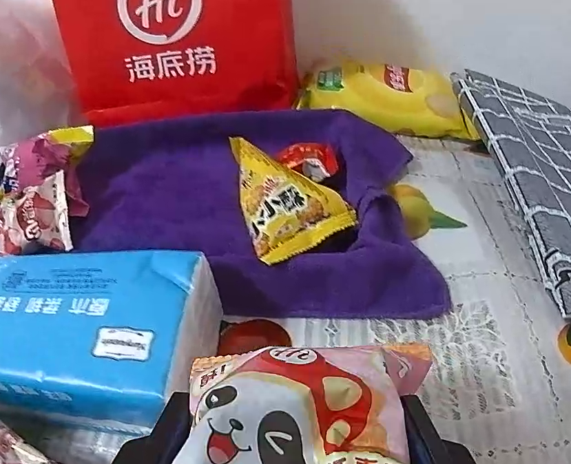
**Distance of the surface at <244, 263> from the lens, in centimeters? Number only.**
23.2

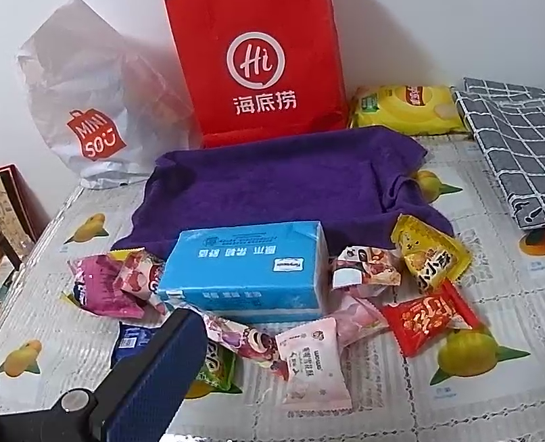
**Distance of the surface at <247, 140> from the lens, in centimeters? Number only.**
63.2

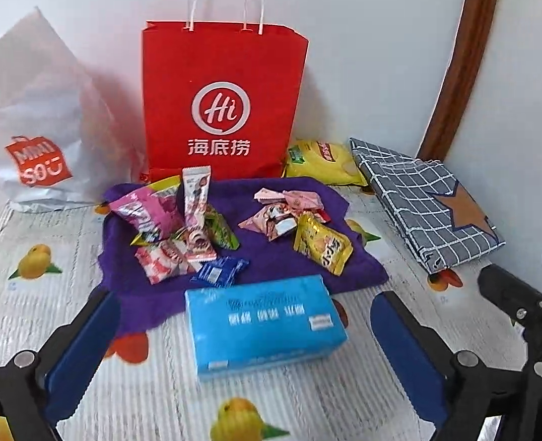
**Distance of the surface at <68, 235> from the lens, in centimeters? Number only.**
39.1

